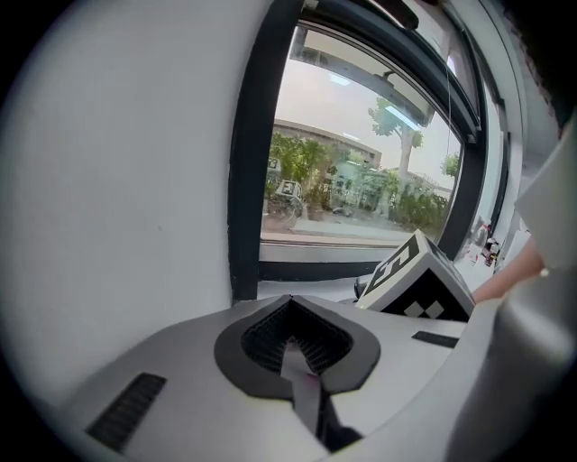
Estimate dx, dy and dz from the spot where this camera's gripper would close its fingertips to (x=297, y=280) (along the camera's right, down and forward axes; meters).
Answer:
(0.008, 0.055, 0.174)

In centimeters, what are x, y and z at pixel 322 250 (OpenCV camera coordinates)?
(7.9, 5.0, 32.6)

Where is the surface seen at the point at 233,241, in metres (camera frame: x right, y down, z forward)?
(-0.075, 0.015, 0.173)

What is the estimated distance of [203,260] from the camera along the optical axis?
0.347 feet

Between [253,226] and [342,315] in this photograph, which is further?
[253,226]

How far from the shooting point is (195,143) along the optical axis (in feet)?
0.227

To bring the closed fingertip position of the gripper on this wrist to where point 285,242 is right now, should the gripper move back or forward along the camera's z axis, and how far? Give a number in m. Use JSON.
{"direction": "forward", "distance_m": 0.225}

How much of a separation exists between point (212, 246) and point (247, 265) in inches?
3.08

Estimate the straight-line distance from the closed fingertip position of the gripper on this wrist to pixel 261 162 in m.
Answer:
0.137

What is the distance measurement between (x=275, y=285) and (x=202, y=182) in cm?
23.3

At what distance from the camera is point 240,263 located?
189mm

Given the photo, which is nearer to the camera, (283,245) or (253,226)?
(253,226)

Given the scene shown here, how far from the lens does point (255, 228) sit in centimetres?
17.2

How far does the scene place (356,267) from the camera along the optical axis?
1.005 feet

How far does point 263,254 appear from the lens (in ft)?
0.898

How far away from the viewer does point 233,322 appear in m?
0.064

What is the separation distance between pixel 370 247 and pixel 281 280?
0.293m

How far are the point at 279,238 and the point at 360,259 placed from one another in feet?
0.685

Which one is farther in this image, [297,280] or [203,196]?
[297,280]

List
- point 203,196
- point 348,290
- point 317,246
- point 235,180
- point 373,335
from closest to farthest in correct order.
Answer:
1. point 373,335
2. point 203,196
3. point 235,180
4. point 348,290
5. point 317,246

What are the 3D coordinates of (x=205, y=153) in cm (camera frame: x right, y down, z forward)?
(-6.5, -5.8, 8.6)

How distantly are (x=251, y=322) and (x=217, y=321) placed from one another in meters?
0.020

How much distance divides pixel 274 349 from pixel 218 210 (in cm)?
13.3

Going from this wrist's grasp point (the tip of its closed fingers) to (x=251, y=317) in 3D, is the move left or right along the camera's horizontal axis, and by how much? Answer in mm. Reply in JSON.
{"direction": "left", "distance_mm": 30}

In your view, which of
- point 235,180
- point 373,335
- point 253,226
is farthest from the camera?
point 253,226

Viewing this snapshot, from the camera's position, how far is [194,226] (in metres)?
0.088

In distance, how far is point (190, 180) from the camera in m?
0.074
